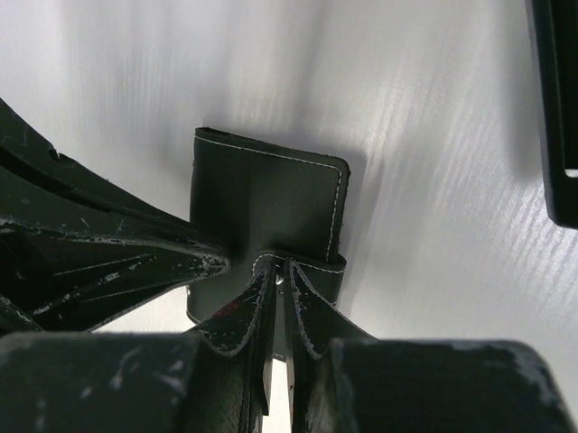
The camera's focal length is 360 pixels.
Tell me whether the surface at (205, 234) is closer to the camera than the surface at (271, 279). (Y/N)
N

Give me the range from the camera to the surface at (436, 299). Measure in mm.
149 millimeters

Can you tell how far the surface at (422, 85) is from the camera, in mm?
129 millimeters

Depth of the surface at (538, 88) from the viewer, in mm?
93 millimeters

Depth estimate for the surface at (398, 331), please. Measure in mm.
161 millimeters

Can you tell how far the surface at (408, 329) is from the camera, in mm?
158 millimeters

